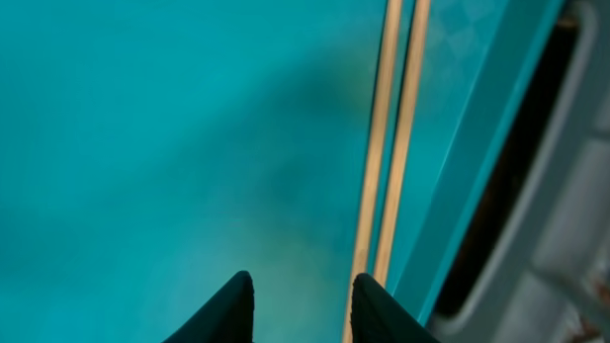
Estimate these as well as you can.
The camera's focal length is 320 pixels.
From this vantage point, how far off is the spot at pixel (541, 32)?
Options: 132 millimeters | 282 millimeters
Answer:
132 millimeters
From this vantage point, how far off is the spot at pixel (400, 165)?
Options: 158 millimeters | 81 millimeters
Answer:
158 millimeters
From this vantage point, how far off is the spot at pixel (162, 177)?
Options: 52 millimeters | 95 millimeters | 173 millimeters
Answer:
173 millimeters
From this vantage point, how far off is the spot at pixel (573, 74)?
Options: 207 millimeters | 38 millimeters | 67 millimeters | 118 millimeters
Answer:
118 millimeters
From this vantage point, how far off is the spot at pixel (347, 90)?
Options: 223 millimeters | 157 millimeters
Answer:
157 millimeters
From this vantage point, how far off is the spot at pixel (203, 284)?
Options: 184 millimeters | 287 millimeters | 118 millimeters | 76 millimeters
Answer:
184 millimeters
